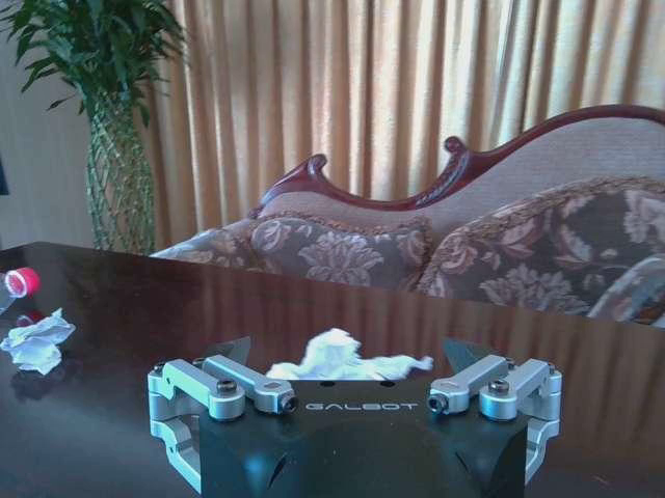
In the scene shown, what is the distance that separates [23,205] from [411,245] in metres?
2.24

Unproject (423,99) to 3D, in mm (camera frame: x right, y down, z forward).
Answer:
(466, -753, 2003)

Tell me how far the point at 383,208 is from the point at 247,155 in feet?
3.74

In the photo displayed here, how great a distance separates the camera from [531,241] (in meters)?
1.26

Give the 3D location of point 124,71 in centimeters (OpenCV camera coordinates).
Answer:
(-84.9, -74.9, 167.0)

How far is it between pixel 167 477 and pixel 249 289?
11.39 inches

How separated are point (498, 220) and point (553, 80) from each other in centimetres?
97.2

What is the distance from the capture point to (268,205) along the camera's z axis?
5.959ft

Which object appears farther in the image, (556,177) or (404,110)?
(404,110)

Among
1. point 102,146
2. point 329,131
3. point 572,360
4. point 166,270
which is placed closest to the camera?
point 572,360

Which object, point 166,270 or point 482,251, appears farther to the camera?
point 482,251

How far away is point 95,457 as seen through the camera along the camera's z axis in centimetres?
26.2

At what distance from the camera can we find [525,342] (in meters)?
0.39

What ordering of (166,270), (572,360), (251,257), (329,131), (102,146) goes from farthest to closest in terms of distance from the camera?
(329,131) > (102,146) > (251,257) > (166,270) > (572,360)

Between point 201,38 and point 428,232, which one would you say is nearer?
point 428,232

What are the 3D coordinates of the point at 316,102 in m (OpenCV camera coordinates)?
(-0.069, -0.816, 2.217)

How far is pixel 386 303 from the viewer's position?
0.48 metres

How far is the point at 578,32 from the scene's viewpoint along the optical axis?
1.75m

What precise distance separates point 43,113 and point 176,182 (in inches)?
32.40

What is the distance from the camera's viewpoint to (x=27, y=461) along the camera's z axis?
259 mm

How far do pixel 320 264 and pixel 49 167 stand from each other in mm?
1979

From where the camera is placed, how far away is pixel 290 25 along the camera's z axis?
2.14m

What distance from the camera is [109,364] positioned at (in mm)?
361
